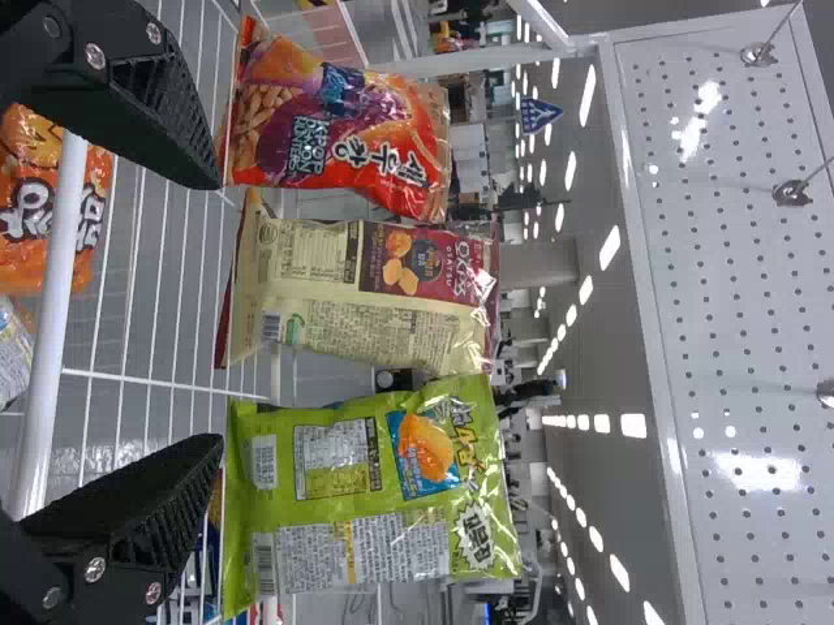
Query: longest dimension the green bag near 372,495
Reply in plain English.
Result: Around 0.224 meters, longest side.
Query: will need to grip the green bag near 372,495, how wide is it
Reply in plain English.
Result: Probably around 0.139 meters.
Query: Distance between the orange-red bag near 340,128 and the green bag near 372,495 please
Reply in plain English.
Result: I get 0.310 meters.
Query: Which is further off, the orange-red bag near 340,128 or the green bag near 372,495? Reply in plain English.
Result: That would be the orange-red bag.
